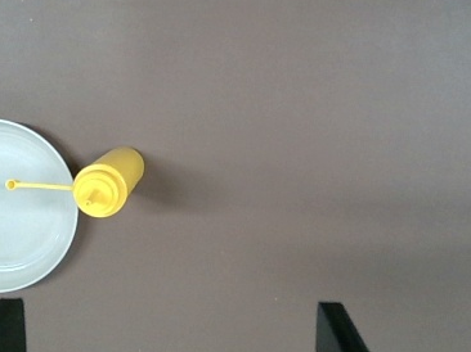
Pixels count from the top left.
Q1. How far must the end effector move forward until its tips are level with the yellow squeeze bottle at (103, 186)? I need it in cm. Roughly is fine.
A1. Estimated 26 cm.

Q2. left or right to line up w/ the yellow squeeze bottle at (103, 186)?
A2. Should be left.

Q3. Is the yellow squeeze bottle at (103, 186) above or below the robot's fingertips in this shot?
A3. In the shot, the yellow squeeze bottle at (103, 186) is above the robot's fingertips.

